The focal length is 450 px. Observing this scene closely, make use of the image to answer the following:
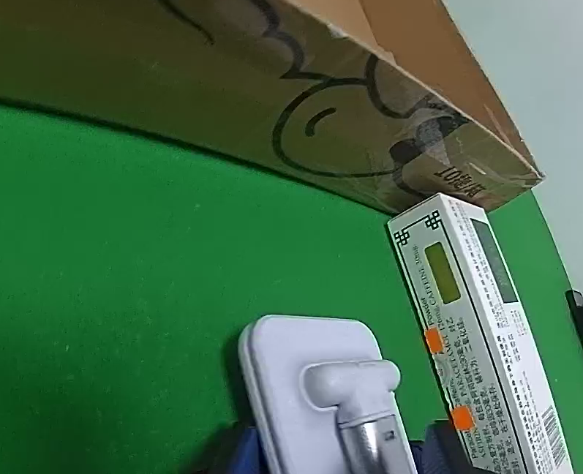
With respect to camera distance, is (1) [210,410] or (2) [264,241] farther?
(2) [264,241]

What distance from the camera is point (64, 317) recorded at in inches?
4.06

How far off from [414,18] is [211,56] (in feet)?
0.960

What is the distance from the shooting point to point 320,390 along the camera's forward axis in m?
0.117

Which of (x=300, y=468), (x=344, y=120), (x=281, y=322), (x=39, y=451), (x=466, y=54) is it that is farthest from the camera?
(x=466, y=54)

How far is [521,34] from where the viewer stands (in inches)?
27.62

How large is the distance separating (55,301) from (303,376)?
0.232ft

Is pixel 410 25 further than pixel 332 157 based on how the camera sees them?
Yes

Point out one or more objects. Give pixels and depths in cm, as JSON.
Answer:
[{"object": "green table", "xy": [14, 262], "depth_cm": 10.0}]

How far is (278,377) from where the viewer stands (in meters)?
0.116

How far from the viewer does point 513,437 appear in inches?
6.40

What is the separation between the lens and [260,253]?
0.520ft

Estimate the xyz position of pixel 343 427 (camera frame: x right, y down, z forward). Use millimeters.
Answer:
(14, 53, 117)

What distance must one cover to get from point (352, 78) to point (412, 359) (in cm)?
12.2

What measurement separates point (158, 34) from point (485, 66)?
2.620 feet

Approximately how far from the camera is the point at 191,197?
0.487ft

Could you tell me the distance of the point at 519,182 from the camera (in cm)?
22.4

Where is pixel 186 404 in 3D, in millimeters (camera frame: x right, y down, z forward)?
(-29, 44, 114)
